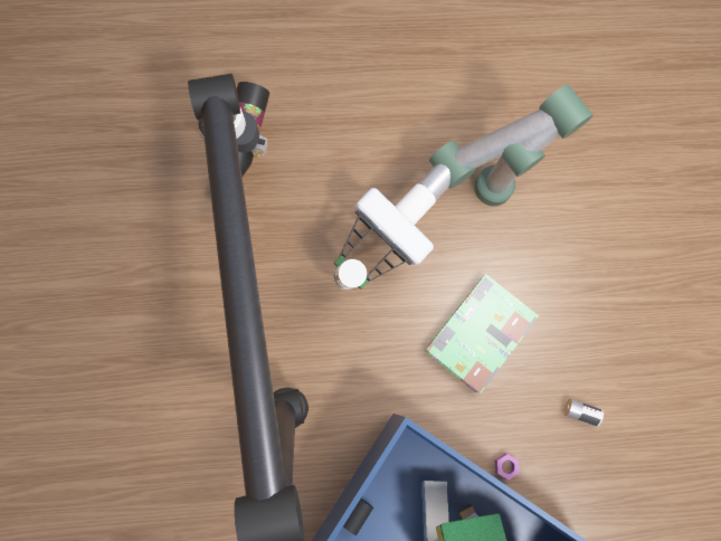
As the crow flies, the surface at <284, 425> to the cylinder at pixel <358, 516> is 0.298 m.
Along the camera's viewing axis, the book at pixel <481, 333> is 1.171 m out.
The direct distance between the surface at <240, 516> and the book at pixel <481, 333> works out to 0.646 m.
The surface at <399, 473> sits 1.143 m from the camera.
The distance separating the surface at <155, 244> and the surface at <452, 492> is roughly 0.713 m.
